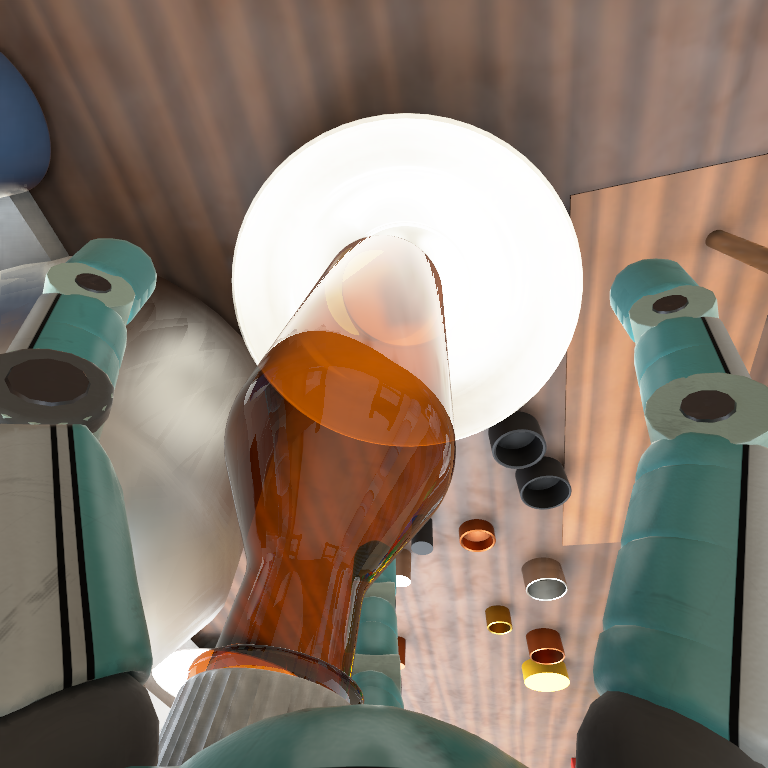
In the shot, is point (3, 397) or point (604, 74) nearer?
point (3, 397)

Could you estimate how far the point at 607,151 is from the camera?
21.9cm

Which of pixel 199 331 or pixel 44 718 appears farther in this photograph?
pixel 199 331

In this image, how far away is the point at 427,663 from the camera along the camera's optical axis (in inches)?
22.01

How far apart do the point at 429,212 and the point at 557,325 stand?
9.7 centimetres

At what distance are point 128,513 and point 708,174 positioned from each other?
336 millimetres

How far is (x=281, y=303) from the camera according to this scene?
258 mm

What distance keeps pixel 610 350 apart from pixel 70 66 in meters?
0.359

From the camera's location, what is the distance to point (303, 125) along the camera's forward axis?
0.223 meters

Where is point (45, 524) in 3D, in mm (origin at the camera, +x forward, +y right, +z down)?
(50, -42, 17)

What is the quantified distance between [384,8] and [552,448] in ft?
0.996

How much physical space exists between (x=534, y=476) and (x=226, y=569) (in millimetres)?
232

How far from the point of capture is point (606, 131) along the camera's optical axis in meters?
0.214

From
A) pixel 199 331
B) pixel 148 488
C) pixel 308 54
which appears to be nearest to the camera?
pixel 148 488

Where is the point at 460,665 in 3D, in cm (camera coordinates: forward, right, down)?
(55.5, 10.4, 38.3)

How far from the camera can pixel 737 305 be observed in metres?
0.256

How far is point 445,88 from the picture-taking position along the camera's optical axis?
20.9 centimetres

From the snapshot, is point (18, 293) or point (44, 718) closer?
point (44, 718)

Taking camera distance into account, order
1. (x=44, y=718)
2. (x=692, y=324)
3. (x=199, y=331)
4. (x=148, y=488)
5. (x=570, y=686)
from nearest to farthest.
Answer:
1. (x=44, y=718)
2. (x=692, y=324)
3. (x=148, y=488)
4. (x=199, y=331)
5. (x=570, y=686)

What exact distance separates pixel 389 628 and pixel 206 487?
0.124 m

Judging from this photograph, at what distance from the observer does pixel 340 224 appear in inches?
9.37

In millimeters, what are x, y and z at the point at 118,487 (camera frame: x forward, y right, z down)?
(63, -41, 16)

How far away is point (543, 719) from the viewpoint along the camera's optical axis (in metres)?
0.632
